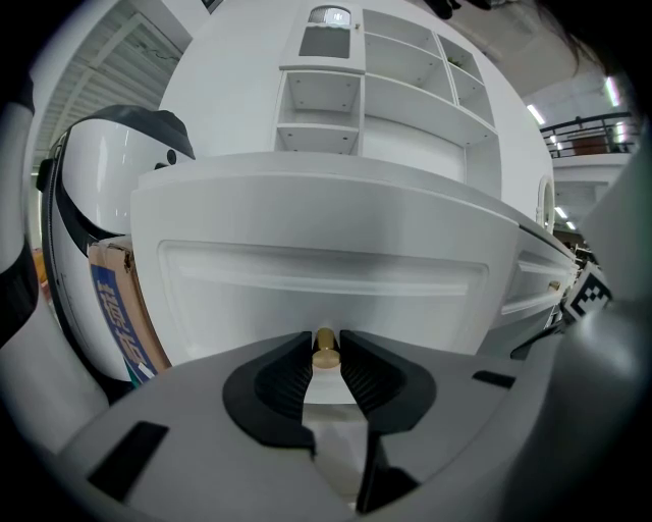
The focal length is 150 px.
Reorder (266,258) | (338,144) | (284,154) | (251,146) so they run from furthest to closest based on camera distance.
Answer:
(251,146), (338,144), (266,258), (284,154)

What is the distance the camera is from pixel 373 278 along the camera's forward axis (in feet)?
0.381

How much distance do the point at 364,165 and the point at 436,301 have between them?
0.415 feet

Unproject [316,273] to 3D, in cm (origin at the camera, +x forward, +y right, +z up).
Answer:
(11.5, -0.7, -1.1)

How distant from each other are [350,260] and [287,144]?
589 millimetres

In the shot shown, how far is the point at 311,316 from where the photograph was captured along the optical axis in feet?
0.386

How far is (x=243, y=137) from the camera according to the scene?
1.879 ft

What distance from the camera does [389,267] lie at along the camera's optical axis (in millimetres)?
115

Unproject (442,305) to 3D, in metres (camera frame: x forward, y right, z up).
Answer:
(0.119, 0.107, -0.043)

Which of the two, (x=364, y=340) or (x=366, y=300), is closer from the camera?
(x=364, y=340)

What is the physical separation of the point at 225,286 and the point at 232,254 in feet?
0.095

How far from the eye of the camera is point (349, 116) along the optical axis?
0.554m

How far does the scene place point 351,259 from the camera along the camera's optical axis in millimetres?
114

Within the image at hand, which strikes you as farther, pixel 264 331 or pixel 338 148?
pixel 338 148

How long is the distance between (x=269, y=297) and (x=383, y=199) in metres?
0.114

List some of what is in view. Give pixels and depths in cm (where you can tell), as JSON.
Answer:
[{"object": "small brass knob", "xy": [326, 349], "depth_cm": 9.8}, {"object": "cardboard box", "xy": [117, 306]}]

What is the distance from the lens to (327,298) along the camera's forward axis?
0.116 metres

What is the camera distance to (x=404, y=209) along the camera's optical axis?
4.08 inches
